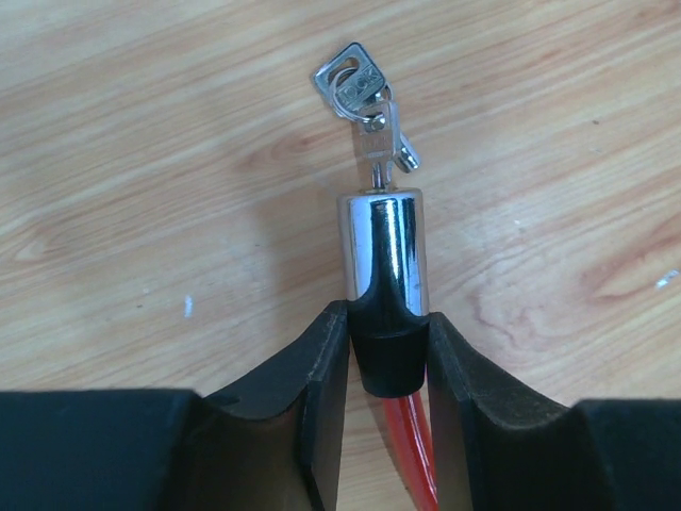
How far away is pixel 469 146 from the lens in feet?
0.474

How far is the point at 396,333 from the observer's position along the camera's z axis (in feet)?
0.419

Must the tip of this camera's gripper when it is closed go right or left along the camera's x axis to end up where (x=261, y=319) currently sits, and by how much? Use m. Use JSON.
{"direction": "left", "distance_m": 0.041}

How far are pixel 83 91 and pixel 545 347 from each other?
0.168m

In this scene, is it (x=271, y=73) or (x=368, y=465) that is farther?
(x=368, y=465)

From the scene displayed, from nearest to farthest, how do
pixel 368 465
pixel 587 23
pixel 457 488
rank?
pixel 457 488 < pixel 587 23 < pixel 368 465

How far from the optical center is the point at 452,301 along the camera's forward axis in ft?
0.503

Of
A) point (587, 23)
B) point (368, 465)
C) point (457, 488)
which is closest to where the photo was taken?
point (457, 488)

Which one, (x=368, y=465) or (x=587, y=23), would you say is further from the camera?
(x=368, y=465)

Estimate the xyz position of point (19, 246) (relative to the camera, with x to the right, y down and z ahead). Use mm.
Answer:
(-96, -3, 149)

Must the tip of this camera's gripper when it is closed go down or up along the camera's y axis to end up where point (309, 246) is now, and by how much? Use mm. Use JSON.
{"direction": "up", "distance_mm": 23}

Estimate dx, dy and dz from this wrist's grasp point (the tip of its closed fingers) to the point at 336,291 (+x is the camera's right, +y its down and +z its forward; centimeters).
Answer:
(-1.7, -0.8, 0.4)

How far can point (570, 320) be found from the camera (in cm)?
15.5

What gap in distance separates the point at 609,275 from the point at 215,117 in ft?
0.462

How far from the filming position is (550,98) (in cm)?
14.2

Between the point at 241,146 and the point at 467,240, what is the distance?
7.8 centimetres

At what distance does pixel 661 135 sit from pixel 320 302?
0.128 meters

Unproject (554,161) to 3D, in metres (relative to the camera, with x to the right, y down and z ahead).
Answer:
(0.071, -0.031, 0.145)

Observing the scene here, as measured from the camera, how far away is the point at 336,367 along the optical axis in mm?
104

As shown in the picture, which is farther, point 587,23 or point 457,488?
point 587,23

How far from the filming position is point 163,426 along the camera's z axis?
0.034 m

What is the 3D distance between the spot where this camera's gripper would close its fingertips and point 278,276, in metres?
0.038

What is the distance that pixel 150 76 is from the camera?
14.0cm

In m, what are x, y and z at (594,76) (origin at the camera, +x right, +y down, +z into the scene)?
(0.082, -0.058, 0.141)

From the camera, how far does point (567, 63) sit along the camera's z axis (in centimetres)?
14.0

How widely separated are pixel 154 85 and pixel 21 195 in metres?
0.051

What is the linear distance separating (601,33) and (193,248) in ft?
0.482
